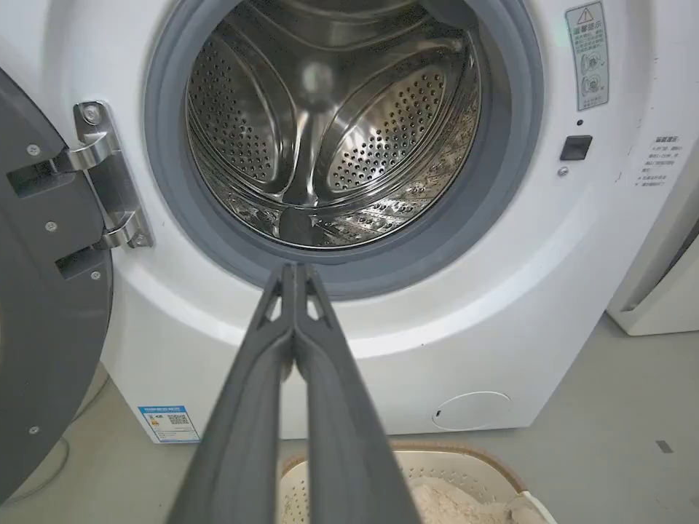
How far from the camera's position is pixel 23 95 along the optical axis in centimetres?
20.9

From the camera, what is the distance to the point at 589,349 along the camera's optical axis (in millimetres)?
764

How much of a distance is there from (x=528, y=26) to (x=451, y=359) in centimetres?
35.5

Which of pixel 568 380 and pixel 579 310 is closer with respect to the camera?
pixel 579 310

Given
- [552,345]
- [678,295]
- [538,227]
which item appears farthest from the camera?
[678,295]

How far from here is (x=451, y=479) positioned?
46.6 cm

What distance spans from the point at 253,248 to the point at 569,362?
17.09 inches

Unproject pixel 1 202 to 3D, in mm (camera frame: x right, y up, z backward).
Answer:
(-233, 40, -205)

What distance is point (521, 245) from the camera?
394 mm

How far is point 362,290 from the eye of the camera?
406 millimetres

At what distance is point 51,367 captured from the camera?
0.887 ft

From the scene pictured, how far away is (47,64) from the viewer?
0.222 meters

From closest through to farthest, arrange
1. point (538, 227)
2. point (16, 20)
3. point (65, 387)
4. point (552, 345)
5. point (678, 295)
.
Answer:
point (16, 20)
point (65, 387)
point (538, 227)
point (552, 345)
point (678, 295)

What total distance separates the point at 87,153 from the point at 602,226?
0.458 m

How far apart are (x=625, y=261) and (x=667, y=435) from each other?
0.436 m

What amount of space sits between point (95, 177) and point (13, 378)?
0.177 meters

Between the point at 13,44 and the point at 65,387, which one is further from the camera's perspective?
the point at 65,387

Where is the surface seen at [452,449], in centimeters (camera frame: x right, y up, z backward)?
(12.1, -22.4, -44.7)

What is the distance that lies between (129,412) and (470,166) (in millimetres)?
682

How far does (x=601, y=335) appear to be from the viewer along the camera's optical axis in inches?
31.27

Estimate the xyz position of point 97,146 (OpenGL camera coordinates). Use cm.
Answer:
(-20.0, 9.2, -25.5)

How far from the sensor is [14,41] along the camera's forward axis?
8.12 inches

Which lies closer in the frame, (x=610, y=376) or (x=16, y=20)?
(x=16, y=20)
